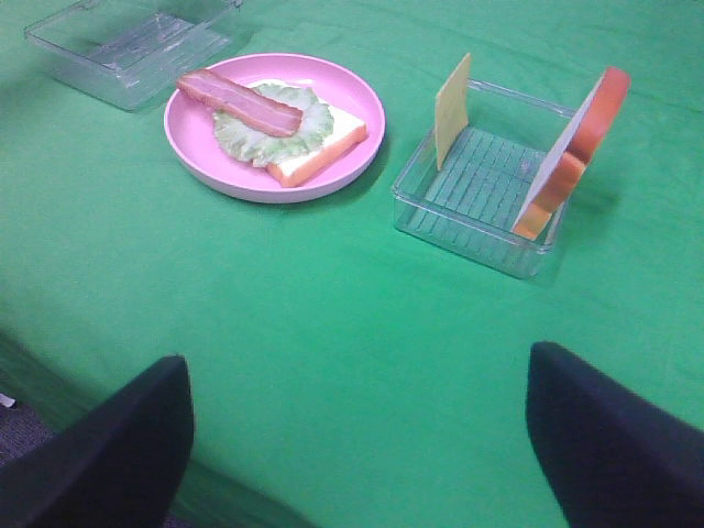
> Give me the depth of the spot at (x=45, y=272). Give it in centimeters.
42.2 cm
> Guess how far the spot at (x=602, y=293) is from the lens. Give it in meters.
0.446 m
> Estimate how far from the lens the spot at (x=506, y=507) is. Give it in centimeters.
33.3 cm
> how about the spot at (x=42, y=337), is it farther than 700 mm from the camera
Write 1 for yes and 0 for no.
0
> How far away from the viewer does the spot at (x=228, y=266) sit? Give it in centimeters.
43.7 cm
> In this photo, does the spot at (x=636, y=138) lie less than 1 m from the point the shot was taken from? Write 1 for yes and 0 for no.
1
